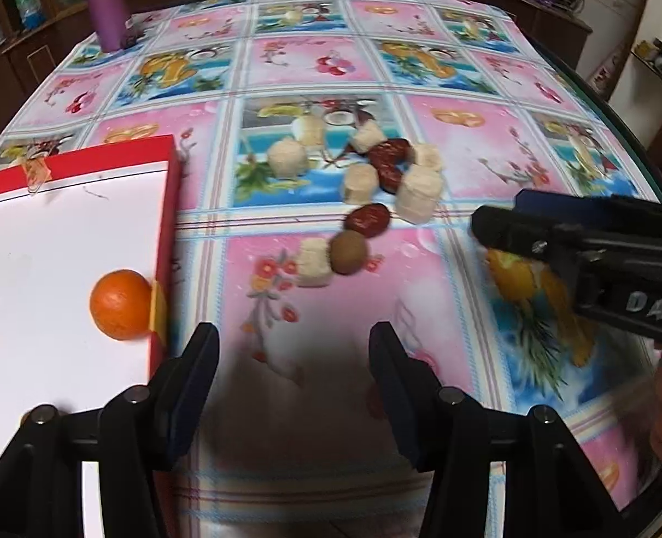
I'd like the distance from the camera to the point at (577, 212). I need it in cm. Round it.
14 centimetres

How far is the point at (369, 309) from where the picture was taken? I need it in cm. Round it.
17 centimetres

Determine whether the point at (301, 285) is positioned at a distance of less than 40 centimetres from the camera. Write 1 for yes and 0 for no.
1

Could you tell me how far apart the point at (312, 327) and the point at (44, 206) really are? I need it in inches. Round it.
8 inches

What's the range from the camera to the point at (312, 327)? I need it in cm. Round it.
16 centimetres

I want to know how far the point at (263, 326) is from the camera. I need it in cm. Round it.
16 centimetres

